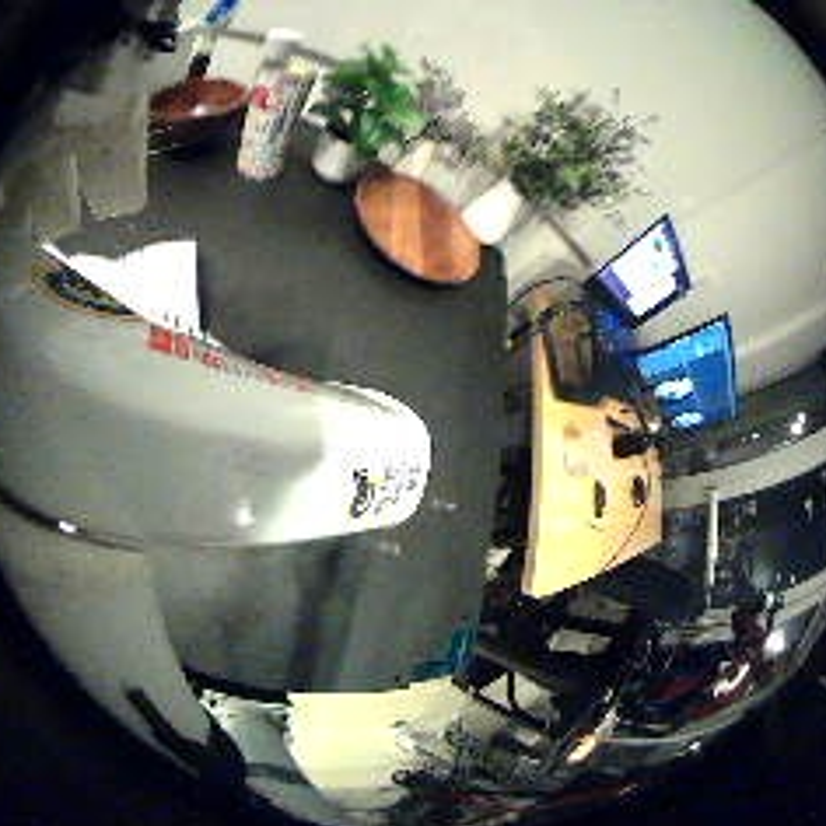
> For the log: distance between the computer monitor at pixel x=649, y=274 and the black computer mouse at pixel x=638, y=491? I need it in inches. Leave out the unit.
30.1
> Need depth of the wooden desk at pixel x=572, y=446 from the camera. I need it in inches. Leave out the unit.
20.5
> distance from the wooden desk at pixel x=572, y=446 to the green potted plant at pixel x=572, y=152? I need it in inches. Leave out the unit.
22.8
